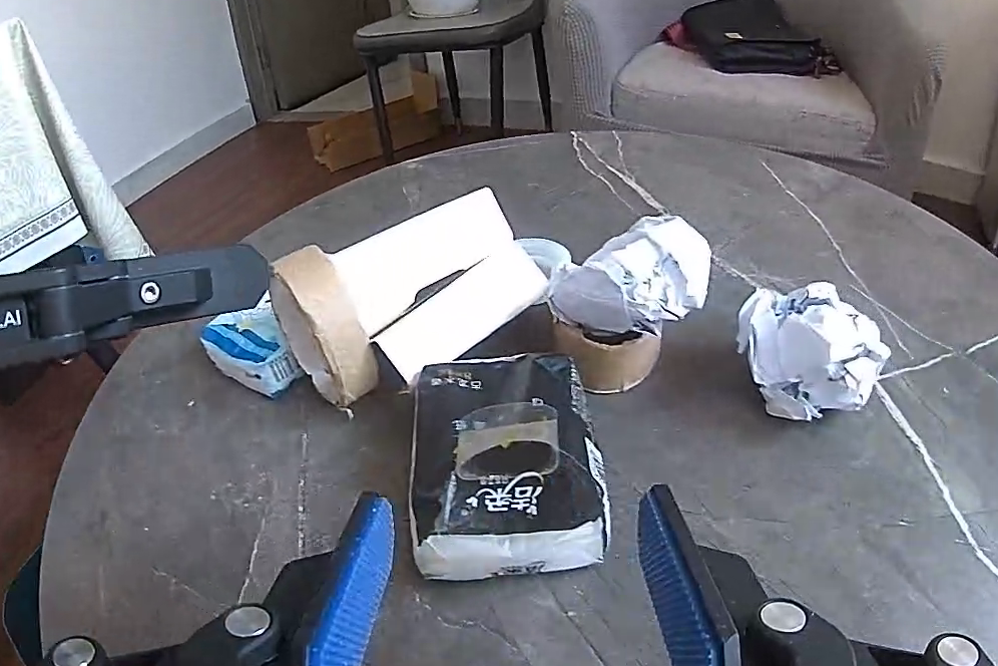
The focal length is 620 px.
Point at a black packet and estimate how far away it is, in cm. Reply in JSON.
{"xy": [511, 467], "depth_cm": 16.6}
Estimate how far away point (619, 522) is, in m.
0.182
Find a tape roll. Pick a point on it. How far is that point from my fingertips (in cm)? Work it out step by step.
Where the fingertips would meet: at (518, 509), depth ≈ 12.9 cm
Tape roll: at (616, 352), depth ≈ 21.4 cm
Forward = object depth − fingertip depth = 21.4 − 12.9 = 8.5 cm
Right of the fingertips ≈ 3.5 cm
Down from the fingertips ≈ -3.2 cm
Distance = √(forward² + right² + down²) = √(8.5² + 3.5² + (-3.2)²) = 9.7 cm
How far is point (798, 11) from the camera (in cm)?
114.1
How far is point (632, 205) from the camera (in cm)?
33.5
